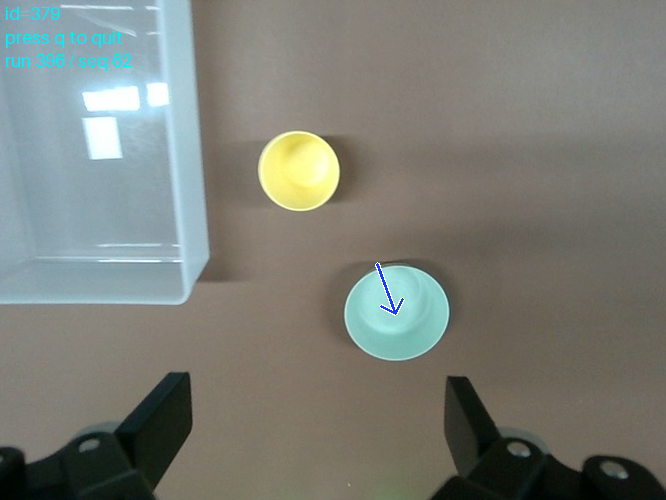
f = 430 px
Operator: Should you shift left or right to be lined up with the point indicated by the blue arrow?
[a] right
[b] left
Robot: a
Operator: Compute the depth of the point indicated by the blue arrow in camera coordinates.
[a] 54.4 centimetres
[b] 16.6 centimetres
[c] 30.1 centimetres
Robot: a
